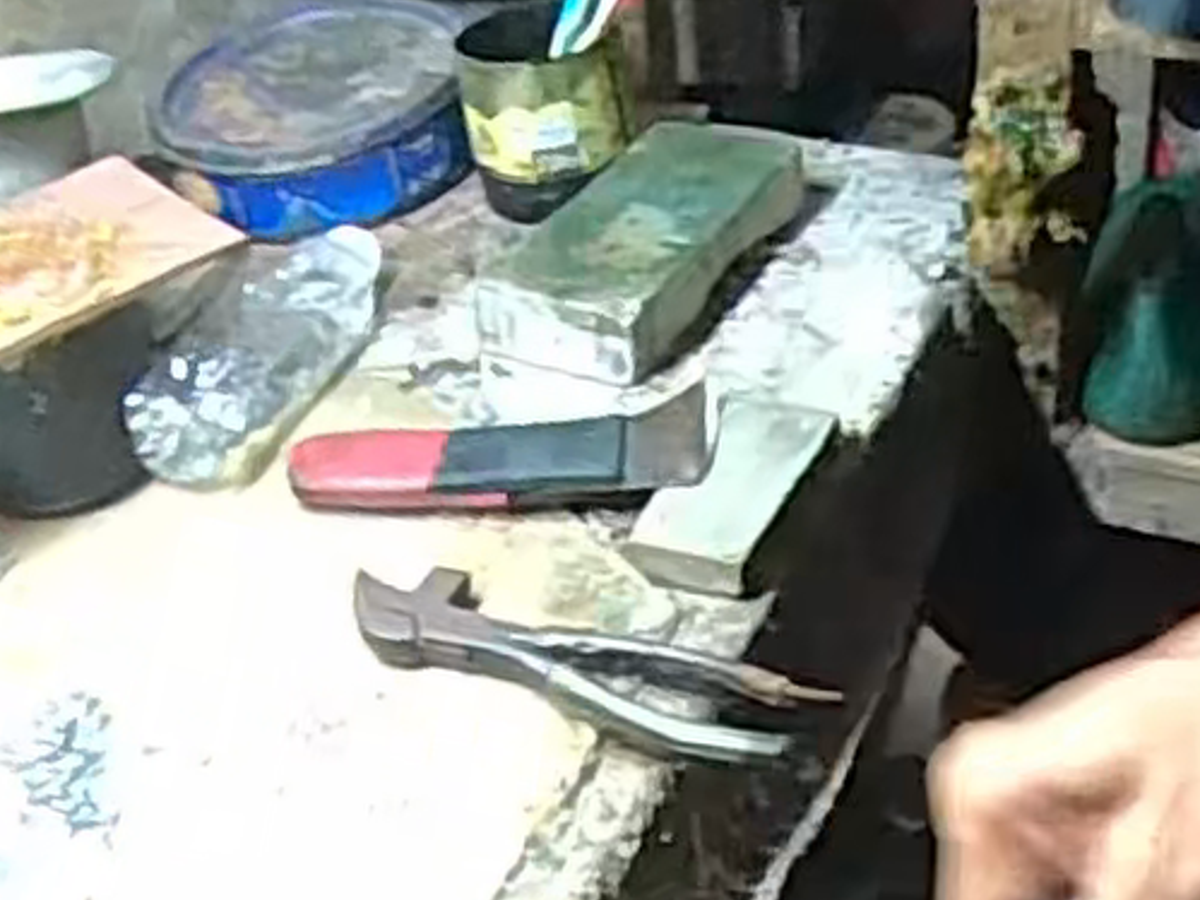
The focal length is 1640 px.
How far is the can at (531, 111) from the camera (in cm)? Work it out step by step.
Edge pixels: (537, 0), (537, 222)
Real size parallel to the image plane: about 12.0 cm
Size in pixels = 222 - 0 = 222 px
Distance = focal length * real size / size in pixels = 1640 * 12.0 / 222 = 88.6 cm
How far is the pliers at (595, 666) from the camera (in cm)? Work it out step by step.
Edge pixels: (352, 598), (799, 740)
Real size parallel to the image plane: about 16.6 cm
Size in pixels = sqrt((799 - 352)^2 + (740 - 598)^2) = 469 px
Distance = focal length * real size / size in pixels = 1640 * 16.6 / 469 = 58.0 cm
